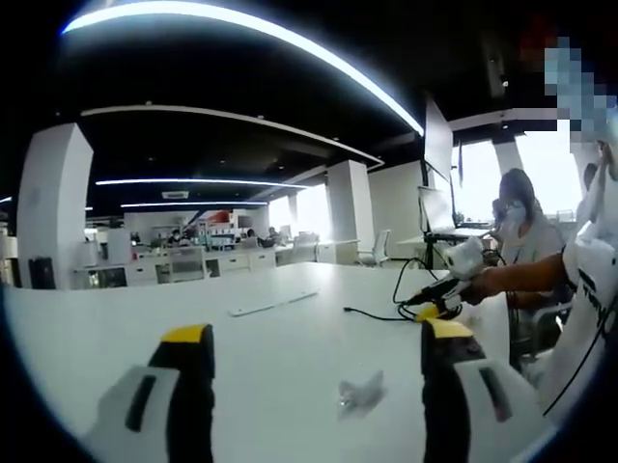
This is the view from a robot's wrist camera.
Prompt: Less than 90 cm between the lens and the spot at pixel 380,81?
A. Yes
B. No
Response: B. No

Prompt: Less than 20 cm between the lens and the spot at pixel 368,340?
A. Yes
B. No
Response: B. No

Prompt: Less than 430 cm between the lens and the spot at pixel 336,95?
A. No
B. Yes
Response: B. Yes

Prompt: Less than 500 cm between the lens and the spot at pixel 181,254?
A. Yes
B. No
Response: A. Yes

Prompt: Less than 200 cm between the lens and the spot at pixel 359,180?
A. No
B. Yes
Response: A. No

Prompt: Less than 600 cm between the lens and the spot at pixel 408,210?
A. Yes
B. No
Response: A. Yes

